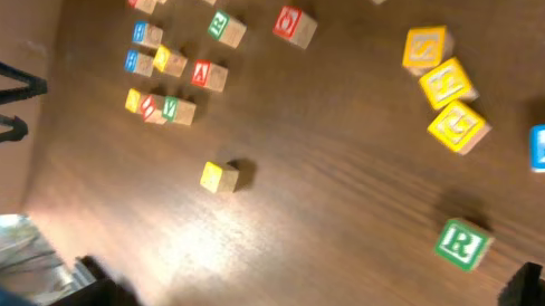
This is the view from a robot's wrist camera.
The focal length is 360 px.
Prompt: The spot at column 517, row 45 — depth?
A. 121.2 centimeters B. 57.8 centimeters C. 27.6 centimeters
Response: C.

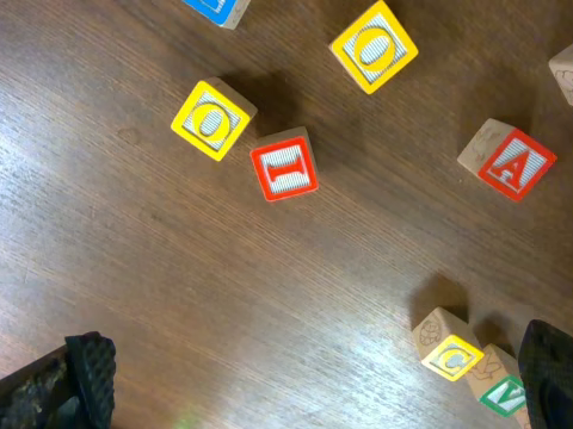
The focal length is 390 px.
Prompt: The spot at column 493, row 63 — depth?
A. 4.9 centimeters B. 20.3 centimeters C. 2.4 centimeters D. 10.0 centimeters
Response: B.

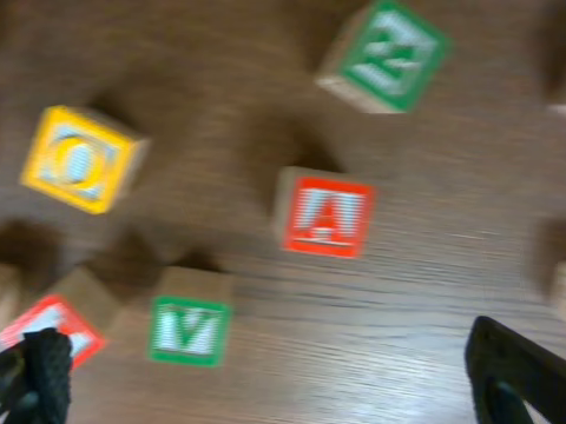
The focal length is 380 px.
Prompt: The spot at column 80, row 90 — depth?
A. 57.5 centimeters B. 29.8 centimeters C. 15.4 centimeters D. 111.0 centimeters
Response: C.

